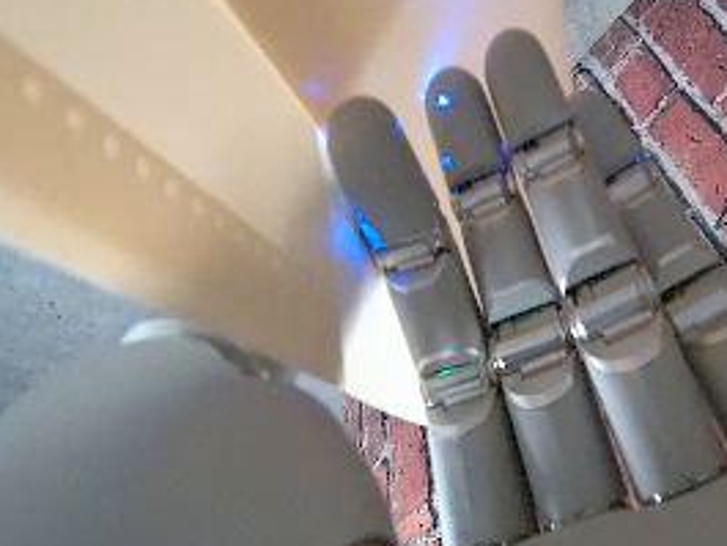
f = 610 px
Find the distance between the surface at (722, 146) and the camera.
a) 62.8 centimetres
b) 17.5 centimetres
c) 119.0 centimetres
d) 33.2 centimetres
a) 62.8 centimetres

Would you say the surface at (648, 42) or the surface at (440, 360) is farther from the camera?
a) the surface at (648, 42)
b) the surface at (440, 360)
a) the surface at (648, 42)

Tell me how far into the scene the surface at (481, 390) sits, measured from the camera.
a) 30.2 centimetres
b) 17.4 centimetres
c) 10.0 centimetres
c) 10.0 centimetres

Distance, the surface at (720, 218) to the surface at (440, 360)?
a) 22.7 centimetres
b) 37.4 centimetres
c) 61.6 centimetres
c) 61.6 centimetres

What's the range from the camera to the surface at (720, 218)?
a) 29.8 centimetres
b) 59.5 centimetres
b) 59.5 centimetres

